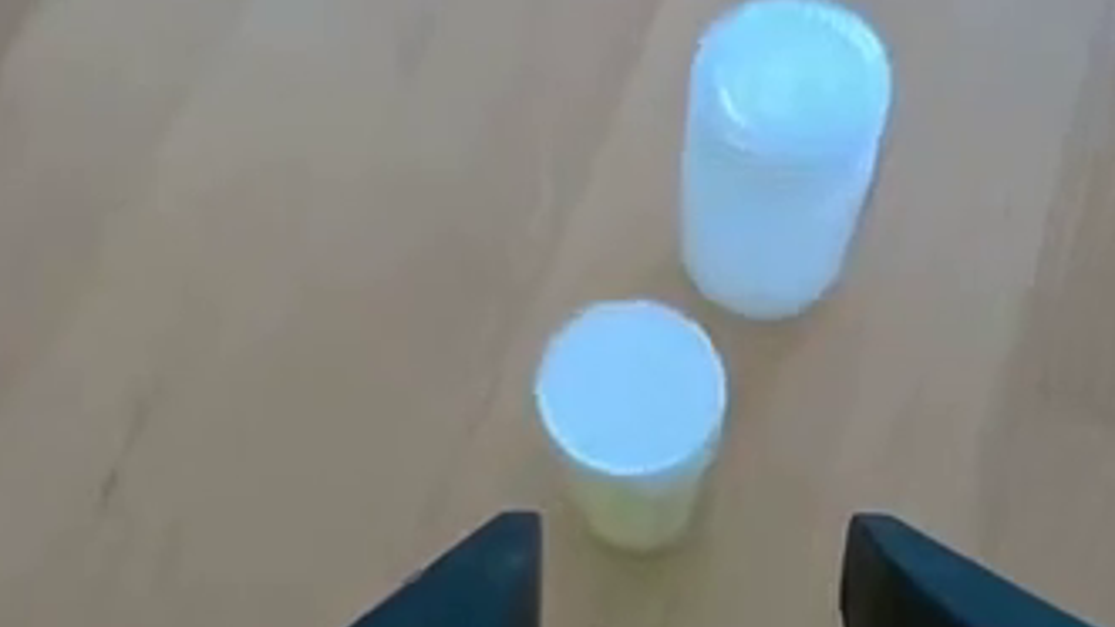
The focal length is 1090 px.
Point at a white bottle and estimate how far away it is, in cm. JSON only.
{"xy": [789, 79], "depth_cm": 16.9}
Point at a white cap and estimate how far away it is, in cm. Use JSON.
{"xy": [631, 369], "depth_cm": 15.4}
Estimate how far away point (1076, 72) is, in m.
0.240
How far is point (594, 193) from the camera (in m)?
0.235
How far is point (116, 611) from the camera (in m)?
0.208
